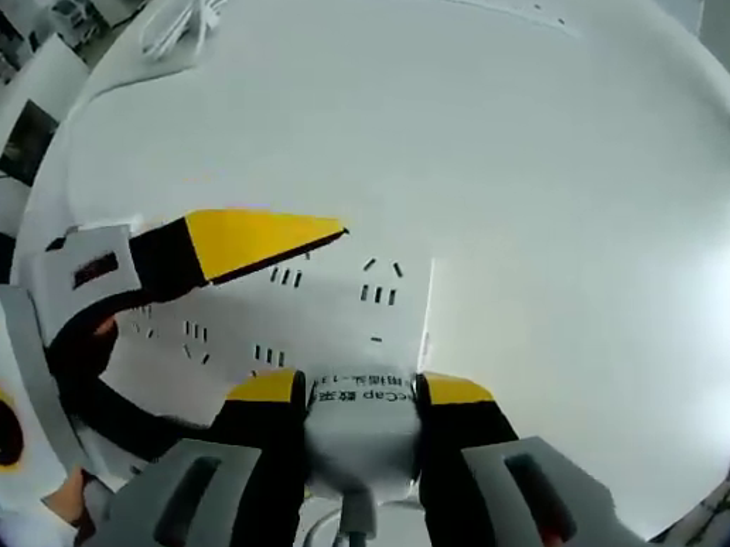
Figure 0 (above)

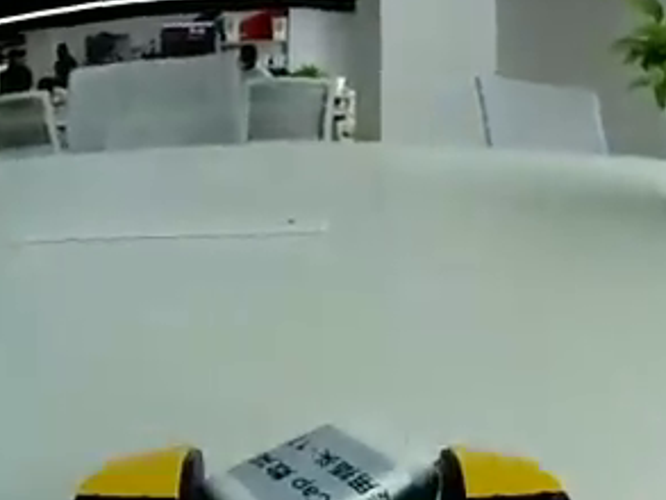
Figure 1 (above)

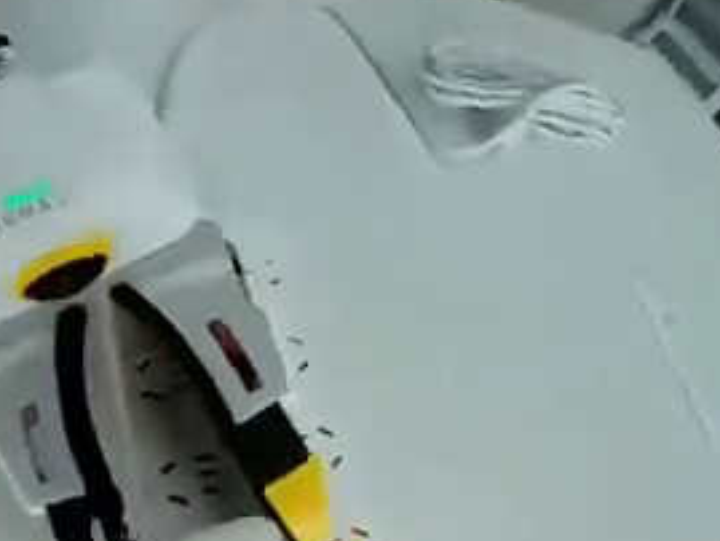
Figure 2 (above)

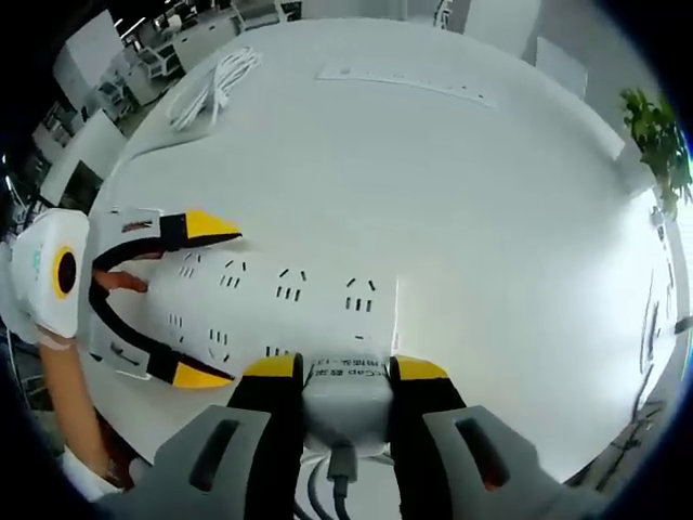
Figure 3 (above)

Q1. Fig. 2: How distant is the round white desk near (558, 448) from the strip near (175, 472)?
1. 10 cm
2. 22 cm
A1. 2

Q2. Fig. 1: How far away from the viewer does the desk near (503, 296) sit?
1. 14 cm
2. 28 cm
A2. 2

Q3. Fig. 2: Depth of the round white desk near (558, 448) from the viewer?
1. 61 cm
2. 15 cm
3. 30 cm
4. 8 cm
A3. 3

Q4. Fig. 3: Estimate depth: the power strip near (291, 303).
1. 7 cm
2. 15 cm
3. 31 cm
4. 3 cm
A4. 2

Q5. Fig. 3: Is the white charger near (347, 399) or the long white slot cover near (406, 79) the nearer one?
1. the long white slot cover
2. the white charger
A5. 2

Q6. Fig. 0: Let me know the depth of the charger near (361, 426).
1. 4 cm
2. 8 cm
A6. 2

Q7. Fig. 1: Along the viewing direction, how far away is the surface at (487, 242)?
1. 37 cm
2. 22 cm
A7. 1

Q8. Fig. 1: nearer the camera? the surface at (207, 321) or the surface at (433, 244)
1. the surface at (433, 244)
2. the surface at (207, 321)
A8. 2

